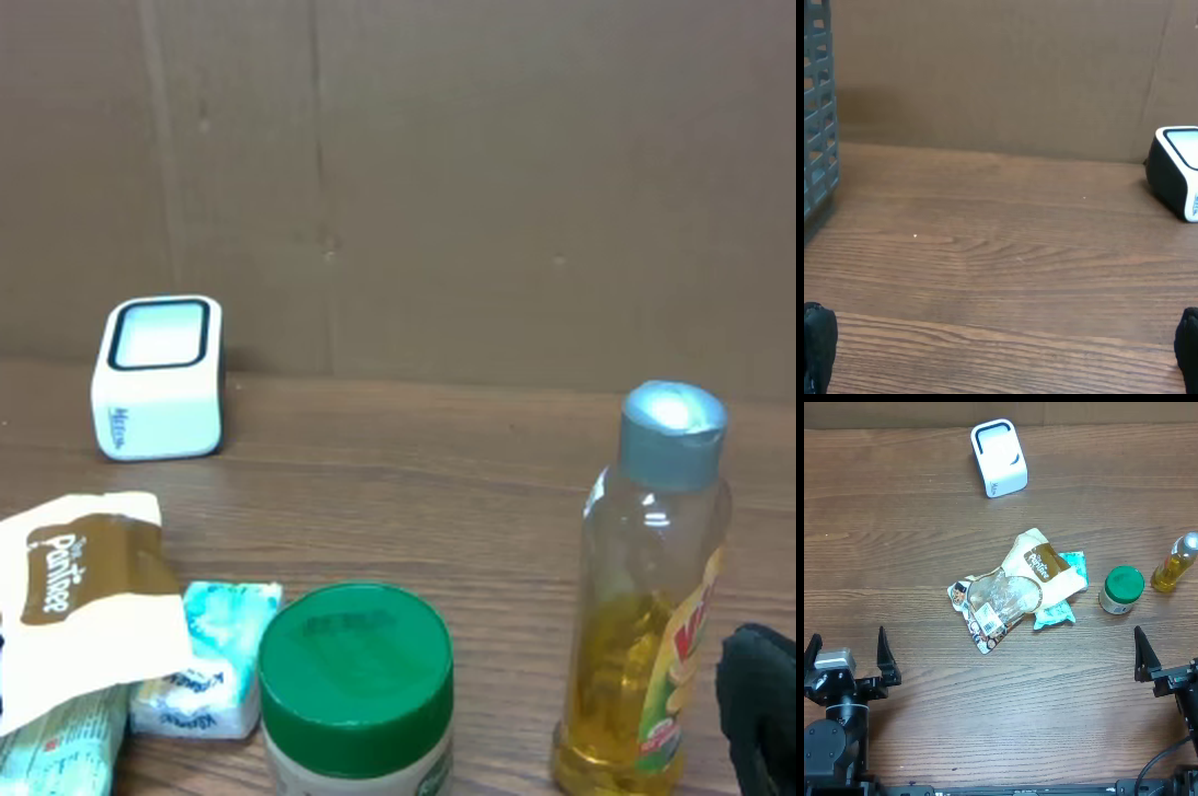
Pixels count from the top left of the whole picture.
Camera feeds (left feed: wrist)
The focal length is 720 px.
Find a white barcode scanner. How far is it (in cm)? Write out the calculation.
Position in the image: (157, 377)
Edges: (93, 378), (221, 378)
Span in the image = 221 - 93 = 128 px
True span ≈ 9.1 cm
Depth = focal length · true span / span in the image = 720 · 9.1 / 128 = 51.2 cm
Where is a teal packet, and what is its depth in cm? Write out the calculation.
Position in the image: (208, 653)
Edges: (188, 738), (222, 582)
Span in the image = √((222 - 188)² + (738 - 582)²) = 160 px
True span ≈ 7.1 cm
Depth = focal length · true span / span in the image = 720 · 7.1 / 160 = 31.9 cm
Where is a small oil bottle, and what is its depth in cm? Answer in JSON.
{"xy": [648, 600], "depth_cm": 22.9}
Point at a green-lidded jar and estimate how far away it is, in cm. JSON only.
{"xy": [359, 684], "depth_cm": 22.1}
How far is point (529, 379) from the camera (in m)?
0.621
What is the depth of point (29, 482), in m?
0.500
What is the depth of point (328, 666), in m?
0.228
